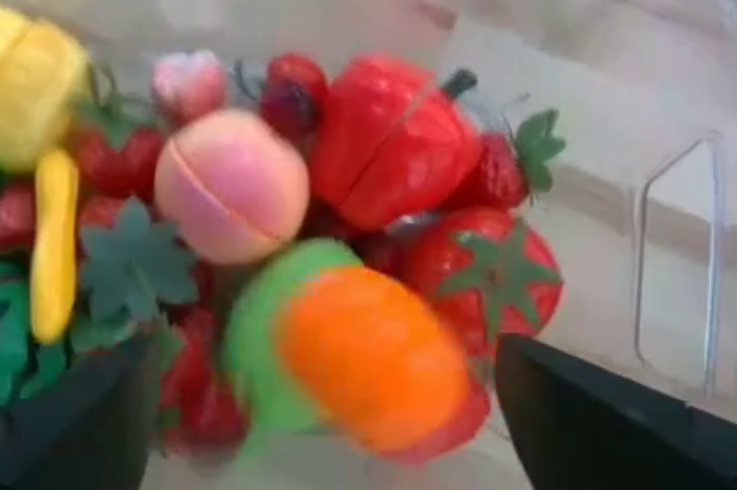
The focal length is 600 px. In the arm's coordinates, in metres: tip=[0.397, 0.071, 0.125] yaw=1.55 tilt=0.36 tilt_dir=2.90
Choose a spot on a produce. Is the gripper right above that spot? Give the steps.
Produce: pixel (233, 187)
Where the gripper would land: (301, 317)
Error right in the image ≈ -0.022 m
Error up in the image ≈ 0.042 m
Image right, in the arm's axes = (cos(yaw), sin(yaw)) = (cos(1.55), sin(1.55)) = (0.021, 1.000)
Image up, in the arm's axes = (-sin(yaw), cos(yaw)) = (-1.000, 0.021)
Move = error right × image right + error up × image up = -0.022 × (0.021, 1.000) + 0.042 × (-1.000, 0.021) = (-0.042, -0.021) m
New position = tip + move = (0.397, 0.071) + (-0.042, -0.021) = (0.355, 0.050) m
Distance to move = √((-0.042)² + (-0.021)²) = 0.047 m
Lined up (within 0.02 m)? 0.047 ≥ 0.02, so no
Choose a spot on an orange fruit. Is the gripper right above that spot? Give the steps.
Orange fruit: pixel (372, 355)
Where the gripper would land: (301, 317)
Error right in the image ≈ 0.019 m
Error up in the image ≈ -0.011 m
Image right, in the arm's axes = (cos(yaw), sin(yaw)) = (cos(1.55), sin(1.55)) = (0.021, 1.000)
Image up, in the arm's axes = (-sin(yaw), cos(yaw)) = (-1.000, 0.021)
Move = error right × image right + error up × image up = 0.019 × (0.021, 1.000) + (-0.011) × (-1.000, 0.021) = (0.011, 0.019) m
New position = tip + move = (0.397, 0.071) + (0.011, 0.019) = (0.408, 0.090) m
Distance to move = √(0.011² + 0.019²) = 0.022 m
Lined up (within 0.02 m)? 0.022 ≥ 0.02, so no
